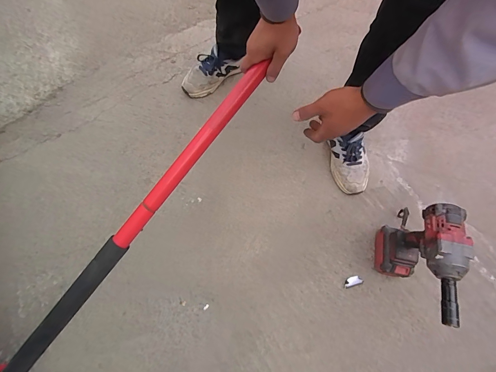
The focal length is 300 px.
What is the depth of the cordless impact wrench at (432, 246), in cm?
68.8
